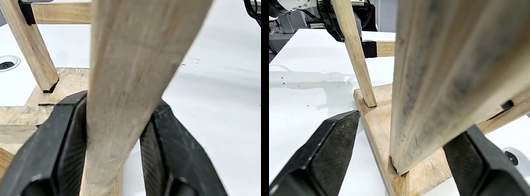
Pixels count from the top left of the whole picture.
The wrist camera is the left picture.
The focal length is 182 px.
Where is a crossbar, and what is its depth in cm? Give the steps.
Position in the image: (61, 11)
Edges: (58, 3), (58, 23)
Apparent size = 23 − 3 = 20 px
Physical size ≈ 2.3 cm
Distance from the camera = focal length × physical size ÷ apparent size = 182 × 2.3 ÷ 20 = 20.9 cm
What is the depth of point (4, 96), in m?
0.301
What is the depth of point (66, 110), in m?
0.068
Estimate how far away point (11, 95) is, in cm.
30.4
